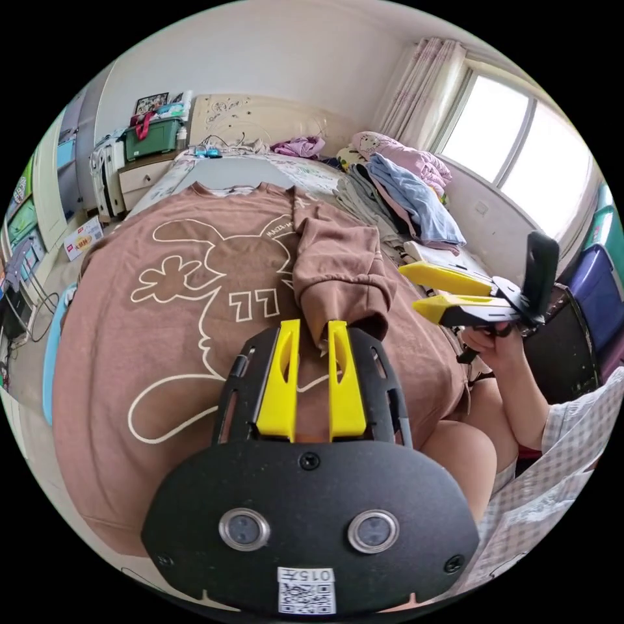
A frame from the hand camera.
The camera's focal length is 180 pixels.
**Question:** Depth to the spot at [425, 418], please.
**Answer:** 20.0 centimeters

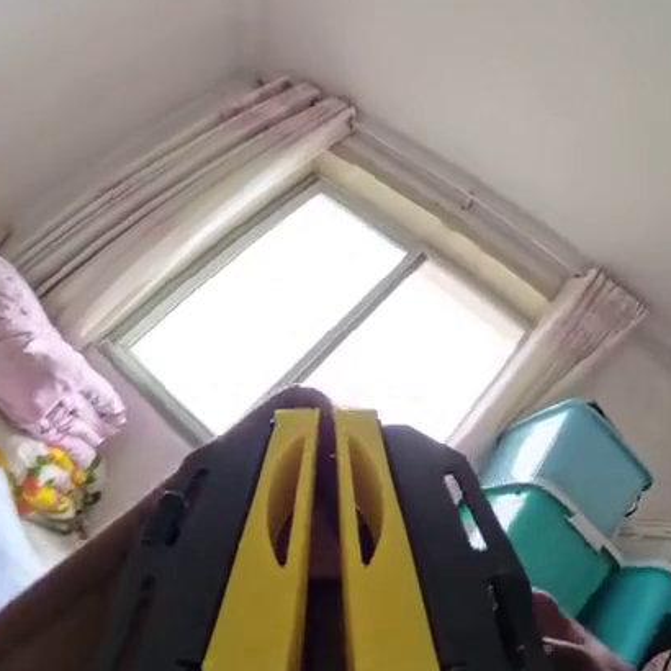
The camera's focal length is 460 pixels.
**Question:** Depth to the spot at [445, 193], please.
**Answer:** 271.2 centimeters

